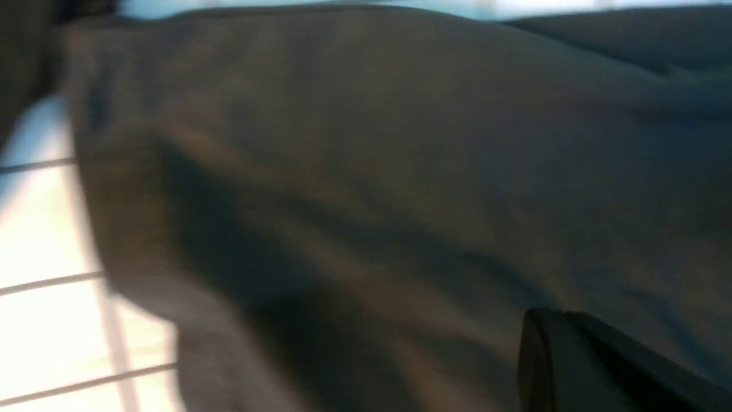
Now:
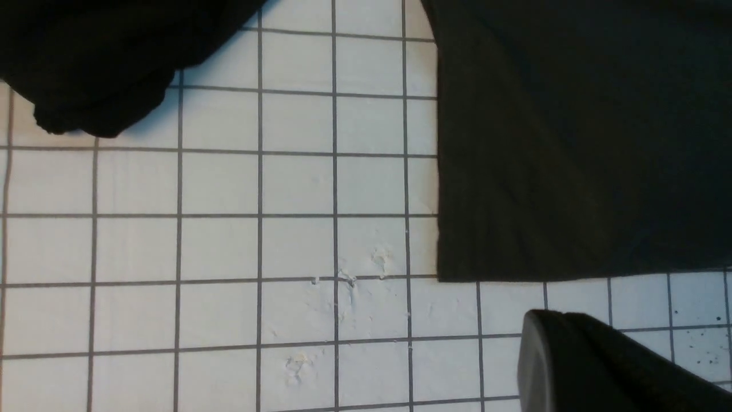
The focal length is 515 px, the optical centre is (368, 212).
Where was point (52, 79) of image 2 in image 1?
out of view
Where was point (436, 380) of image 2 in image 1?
out of view
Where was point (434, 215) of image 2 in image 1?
out of view
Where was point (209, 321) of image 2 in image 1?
out of view
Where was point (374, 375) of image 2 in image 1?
out of view
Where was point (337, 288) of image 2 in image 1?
out of view
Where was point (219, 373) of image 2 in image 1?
out of view
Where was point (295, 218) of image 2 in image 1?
out of view
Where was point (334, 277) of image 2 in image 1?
out of view
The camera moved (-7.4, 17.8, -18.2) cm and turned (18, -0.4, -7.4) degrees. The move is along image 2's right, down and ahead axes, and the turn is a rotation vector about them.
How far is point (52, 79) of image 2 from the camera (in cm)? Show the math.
Same point in image 1: out of view, so can't triangulate
Estimated depth ≈ 25.6 cm
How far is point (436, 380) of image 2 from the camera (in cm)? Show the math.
Same point in image 1: out of view, so can't triangulate
Estimated depth ≈ 33.3 cm
